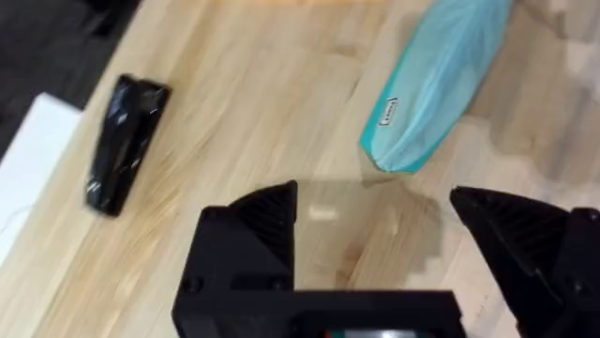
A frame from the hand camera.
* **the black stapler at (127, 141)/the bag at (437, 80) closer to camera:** The bag
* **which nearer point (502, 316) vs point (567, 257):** Point (567, 257)
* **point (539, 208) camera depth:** 167 millimetres
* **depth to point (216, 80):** 445 millimetres
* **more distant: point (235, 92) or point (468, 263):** Point (235, 92)
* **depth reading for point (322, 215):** 404 millimetres
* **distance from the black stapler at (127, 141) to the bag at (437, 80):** 354 millimetres
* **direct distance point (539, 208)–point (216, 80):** 383 millimetres
